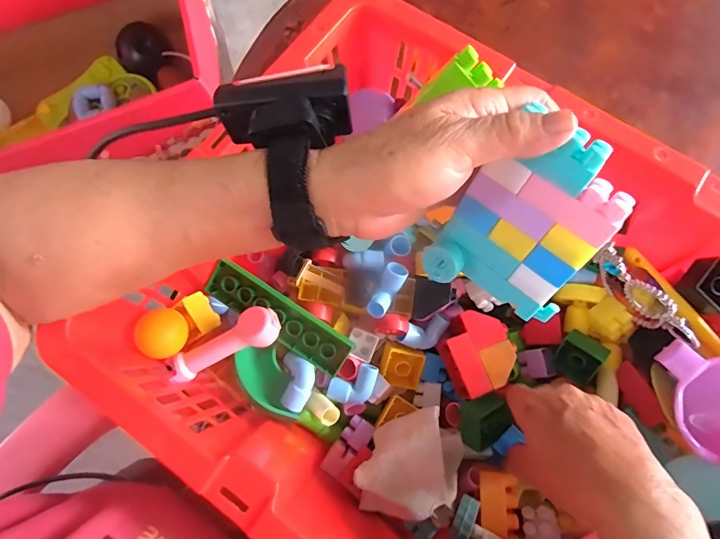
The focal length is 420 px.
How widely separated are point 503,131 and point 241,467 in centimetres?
22.4

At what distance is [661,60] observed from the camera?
50.3cm

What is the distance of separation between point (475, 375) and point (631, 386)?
14.1cm

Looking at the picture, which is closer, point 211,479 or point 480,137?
point 480,137

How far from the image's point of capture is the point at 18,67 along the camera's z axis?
1.984 ft

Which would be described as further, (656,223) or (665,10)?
(665,10)

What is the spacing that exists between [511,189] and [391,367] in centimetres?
19.1

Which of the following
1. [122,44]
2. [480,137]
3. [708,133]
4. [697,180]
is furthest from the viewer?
[122,44]

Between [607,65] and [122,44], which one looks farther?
[122,44]

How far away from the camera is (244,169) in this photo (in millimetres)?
206

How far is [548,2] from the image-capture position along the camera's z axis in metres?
0.523

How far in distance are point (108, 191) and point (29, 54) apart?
584mm

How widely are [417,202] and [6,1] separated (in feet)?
2.185

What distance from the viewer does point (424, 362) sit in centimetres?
35.5

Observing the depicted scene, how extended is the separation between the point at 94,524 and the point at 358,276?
230mm

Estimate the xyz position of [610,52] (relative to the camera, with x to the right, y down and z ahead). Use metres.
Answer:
(0.304, -0.263, 0.507)

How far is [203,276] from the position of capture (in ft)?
1.096

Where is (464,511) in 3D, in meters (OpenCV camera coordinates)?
(0.075, 0.174, 0.301)

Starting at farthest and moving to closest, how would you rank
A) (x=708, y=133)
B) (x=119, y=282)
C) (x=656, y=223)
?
(x=708, y=133) > (x=656, y=223) > (x=119, y=282)

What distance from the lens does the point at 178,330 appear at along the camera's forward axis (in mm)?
311

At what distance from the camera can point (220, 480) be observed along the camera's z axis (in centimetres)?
23.4

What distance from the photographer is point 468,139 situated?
18.8 centimetres

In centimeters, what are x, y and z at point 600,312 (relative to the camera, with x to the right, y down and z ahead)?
(19.1, 3.4, 33.3)
